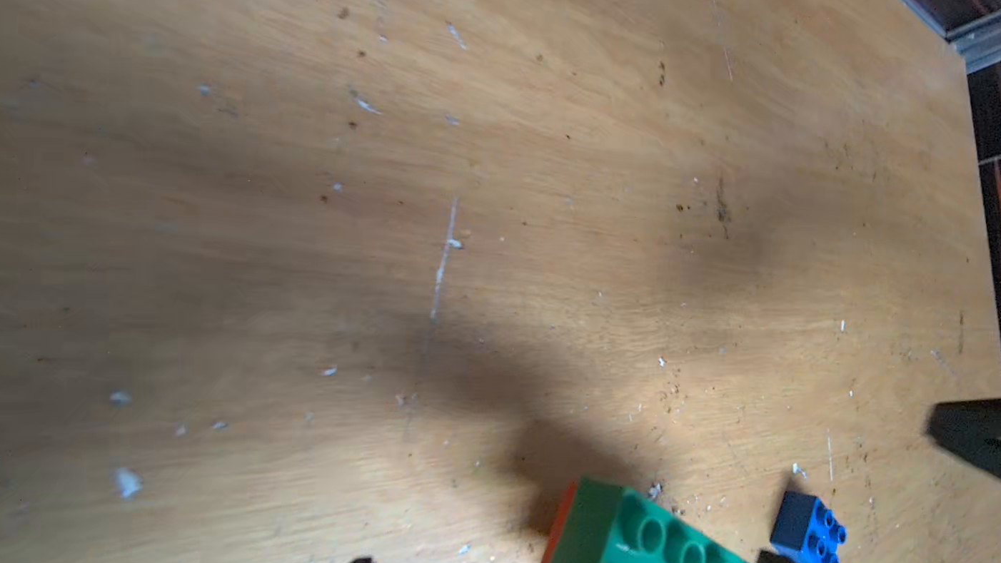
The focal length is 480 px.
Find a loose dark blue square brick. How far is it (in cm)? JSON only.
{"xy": [810, 538], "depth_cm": 26.7}
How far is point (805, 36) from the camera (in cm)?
37.1
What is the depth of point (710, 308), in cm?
26.7
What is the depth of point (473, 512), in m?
0.178
